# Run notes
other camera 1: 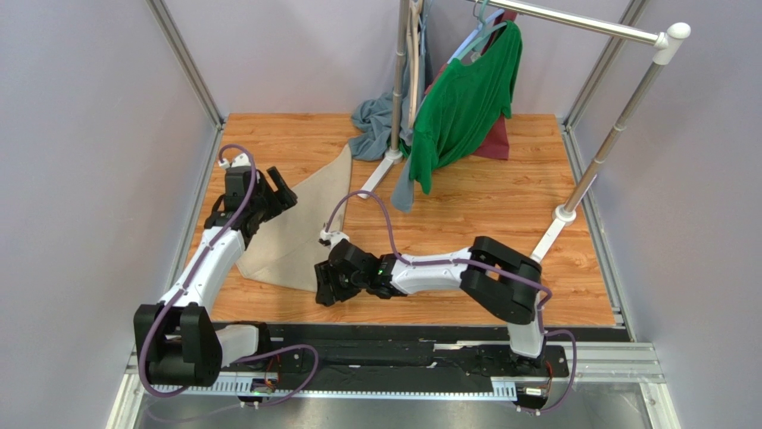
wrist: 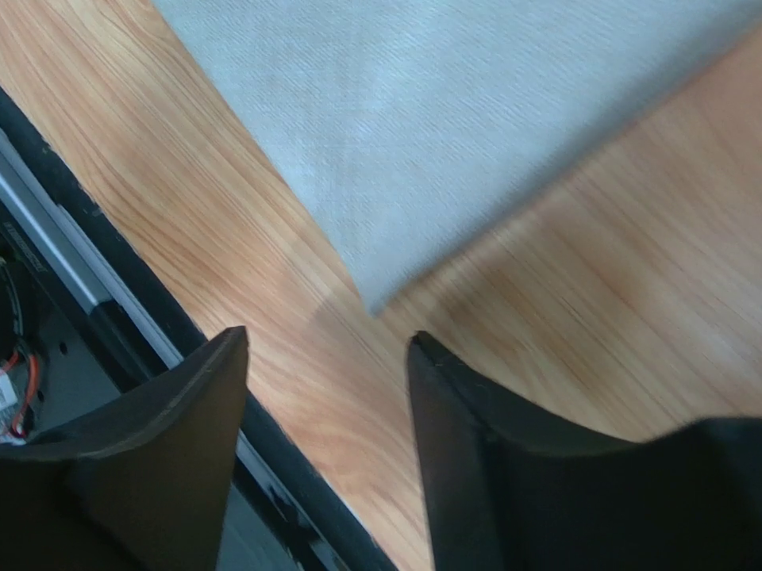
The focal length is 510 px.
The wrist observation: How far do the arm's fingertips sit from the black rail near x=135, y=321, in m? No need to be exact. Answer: 0.12
